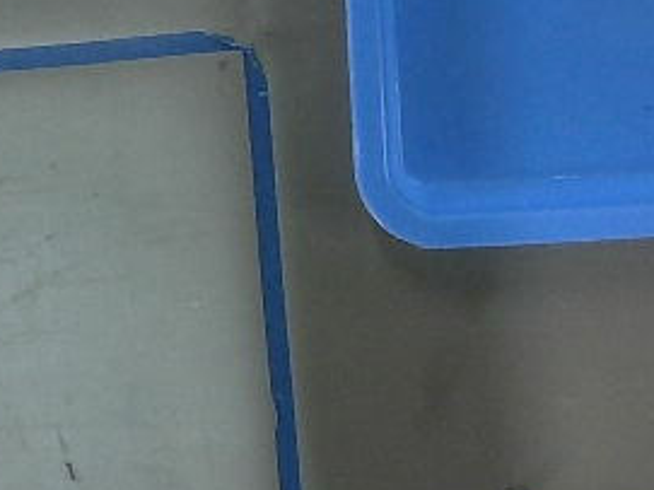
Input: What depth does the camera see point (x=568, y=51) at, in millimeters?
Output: It's 513 millimeters away.
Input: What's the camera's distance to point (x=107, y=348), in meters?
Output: That's 0.520 meters.
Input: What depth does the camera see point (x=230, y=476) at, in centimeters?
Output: It's roughly 53.7 centimeters from the lens.
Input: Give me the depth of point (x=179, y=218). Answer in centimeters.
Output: 51.2 centimeters from the camera.
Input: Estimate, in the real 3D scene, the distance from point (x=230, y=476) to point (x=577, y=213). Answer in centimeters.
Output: They're about 20.1 centimeters apart.
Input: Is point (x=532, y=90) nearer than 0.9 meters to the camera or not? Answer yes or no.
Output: yes
